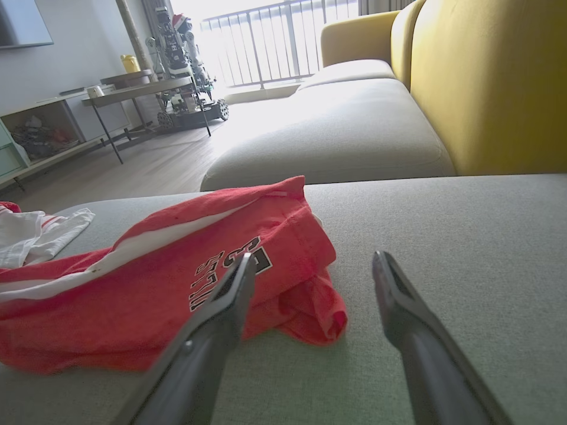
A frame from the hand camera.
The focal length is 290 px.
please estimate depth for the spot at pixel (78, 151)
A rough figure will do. 2.8 meters
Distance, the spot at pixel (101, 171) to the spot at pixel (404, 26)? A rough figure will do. 2.2 meters
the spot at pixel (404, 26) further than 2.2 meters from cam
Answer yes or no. no
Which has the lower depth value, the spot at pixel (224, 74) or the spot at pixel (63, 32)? the spot at pixel (63, 32)
